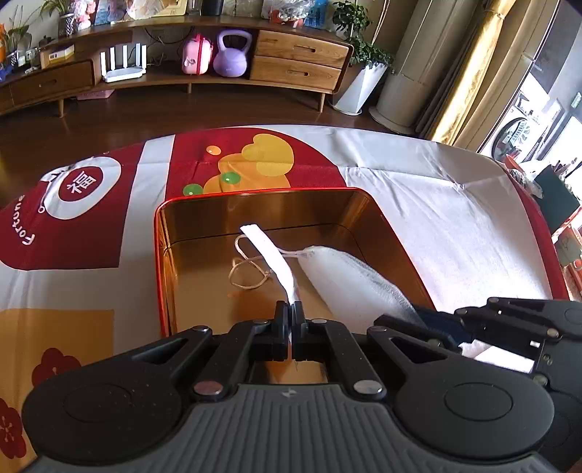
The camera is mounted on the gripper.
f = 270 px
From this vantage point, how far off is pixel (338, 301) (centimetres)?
17.6 centimetres.

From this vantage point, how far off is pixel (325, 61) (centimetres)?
121.4 centimetres.

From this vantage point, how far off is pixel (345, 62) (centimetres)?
123.1 centimetres.

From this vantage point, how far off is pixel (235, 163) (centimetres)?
31.0 centimetres.

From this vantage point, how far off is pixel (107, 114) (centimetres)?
108.5 centimetres.

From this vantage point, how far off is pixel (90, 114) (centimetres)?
106.1 centimetres.

